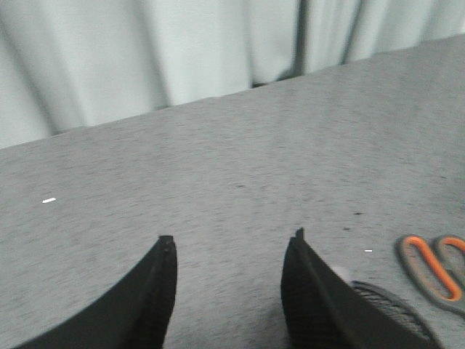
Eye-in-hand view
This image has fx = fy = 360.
EE-frame vertical error the scissors at [432, 265]:
139 mm down
approach-axis distance from fingertips to the scissors at [432, 265]:
182 mm
lateral correction for the scissors at [432, 265]:
right
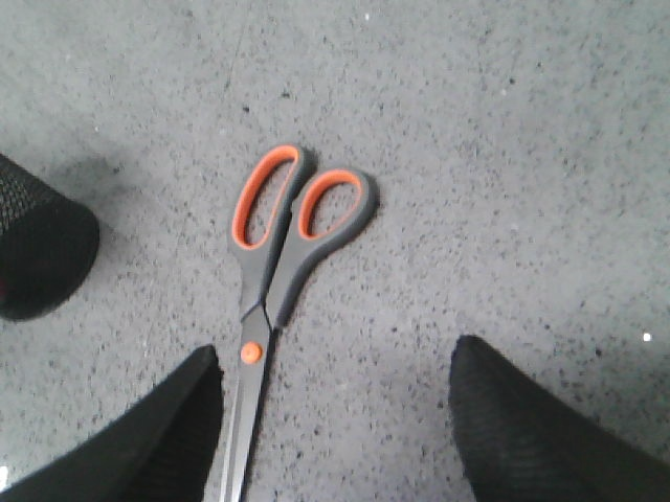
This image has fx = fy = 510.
approach-axis distance from fingertips to the bin at [37, 252]:
171 mm
lateral correction for the scissors at [275, 272]:
left
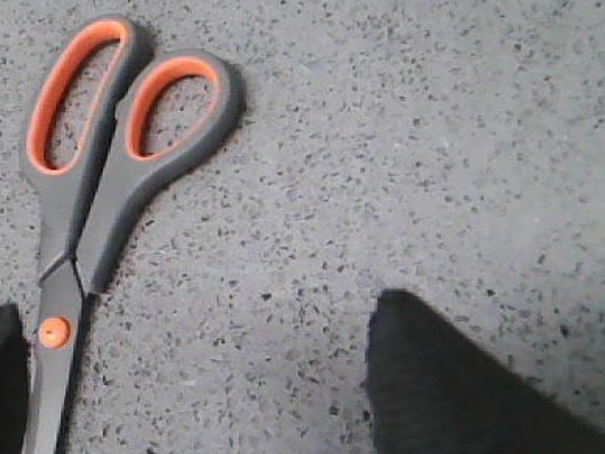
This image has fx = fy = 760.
approach-axis distance from fingertips to the scissors at [95, 212]:
137 mm
lateral correction for the scissors at [95, 212]:
left
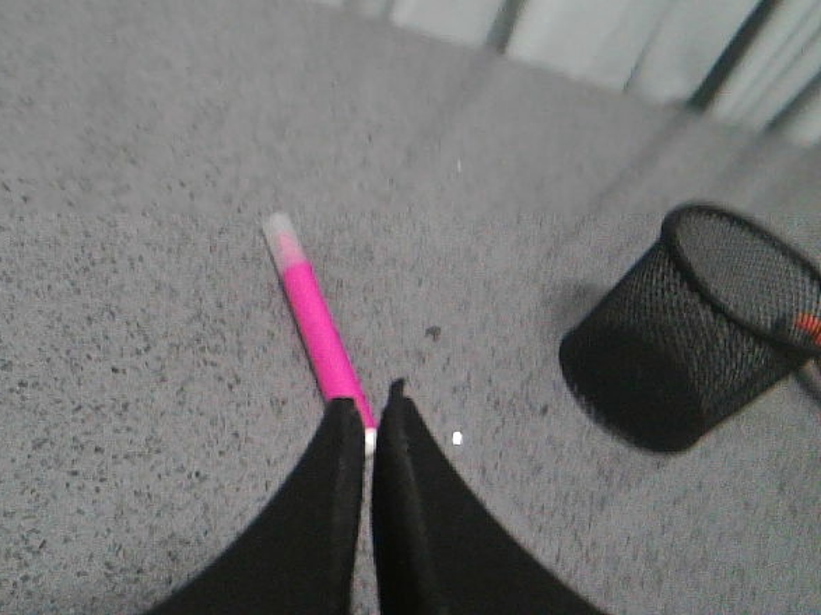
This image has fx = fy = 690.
approach-axis distance from fingertips to the pen at [316, 334]:
171 mm
lateral correction for the pen at [316, 334]:
left
